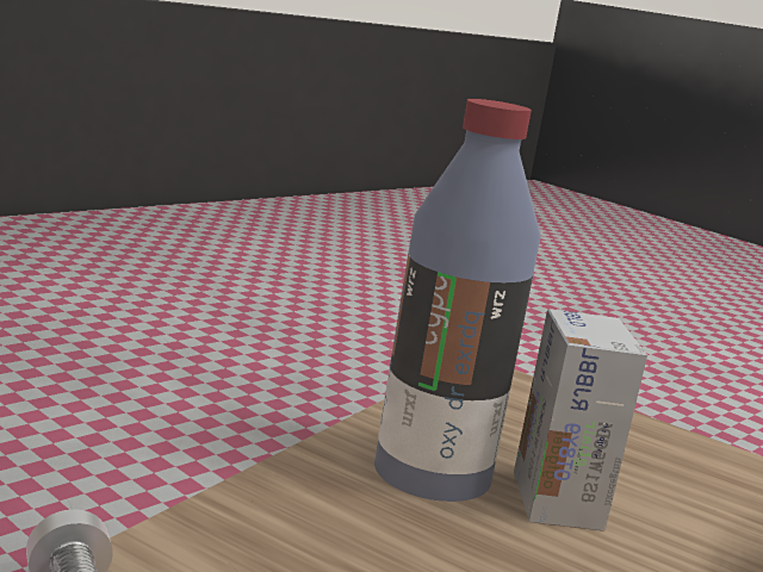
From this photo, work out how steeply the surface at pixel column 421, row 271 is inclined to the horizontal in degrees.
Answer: 90
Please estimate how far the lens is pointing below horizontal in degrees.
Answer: 17
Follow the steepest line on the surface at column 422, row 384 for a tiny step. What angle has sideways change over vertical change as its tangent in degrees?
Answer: 0
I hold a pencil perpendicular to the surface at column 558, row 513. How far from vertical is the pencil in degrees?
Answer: 90
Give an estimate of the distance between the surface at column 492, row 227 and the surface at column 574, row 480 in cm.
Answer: 12.9
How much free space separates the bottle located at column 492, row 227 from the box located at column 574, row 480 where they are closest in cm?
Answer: 1.3
